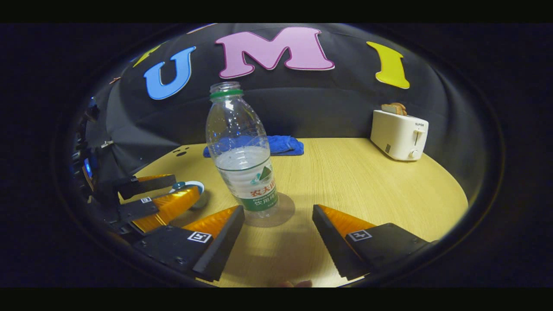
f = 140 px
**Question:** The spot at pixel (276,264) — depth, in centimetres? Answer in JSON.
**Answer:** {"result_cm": 14.8}

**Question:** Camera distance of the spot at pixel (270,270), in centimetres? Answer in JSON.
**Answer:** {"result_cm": 13.8}

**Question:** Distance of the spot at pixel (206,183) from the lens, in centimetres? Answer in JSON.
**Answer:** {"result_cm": 34.3}

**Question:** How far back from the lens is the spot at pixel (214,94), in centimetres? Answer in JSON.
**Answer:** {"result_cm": 12.3}

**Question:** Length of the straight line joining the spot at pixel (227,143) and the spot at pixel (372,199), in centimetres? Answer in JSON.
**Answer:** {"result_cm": 28.4}

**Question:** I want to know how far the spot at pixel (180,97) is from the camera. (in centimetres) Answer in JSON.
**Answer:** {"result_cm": 52.1}

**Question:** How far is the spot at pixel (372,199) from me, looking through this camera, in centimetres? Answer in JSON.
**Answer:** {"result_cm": 23.1}

